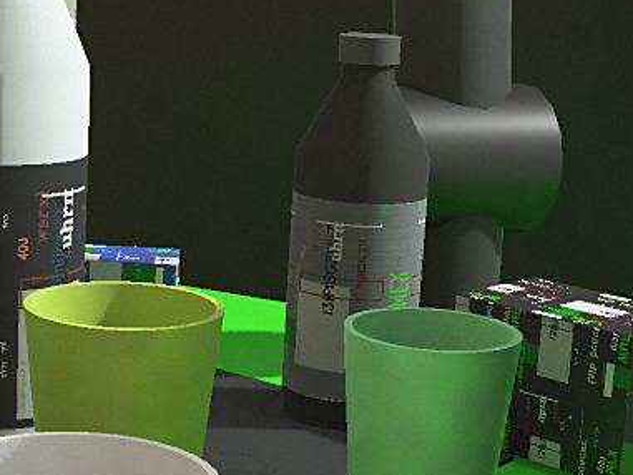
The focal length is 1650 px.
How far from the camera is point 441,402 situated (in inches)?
23.48

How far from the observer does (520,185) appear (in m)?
0.91

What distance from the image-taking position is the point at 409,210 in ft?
2.67

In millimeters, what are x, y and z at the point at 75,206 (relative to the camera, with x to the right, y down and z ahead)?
(-99, -13, 674)

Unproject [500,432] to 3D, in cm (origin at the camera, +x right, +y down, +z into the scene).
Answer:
(6.8, 7.2, 61.8)

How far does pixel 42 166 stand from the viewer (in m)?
0.65

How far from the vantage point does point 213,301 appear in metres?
0.62

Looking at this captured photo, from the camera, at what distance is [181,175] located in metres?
1.38

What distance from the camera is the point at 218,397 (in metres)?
0.87

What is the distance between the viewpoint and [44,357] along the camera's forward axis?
1.921 ft
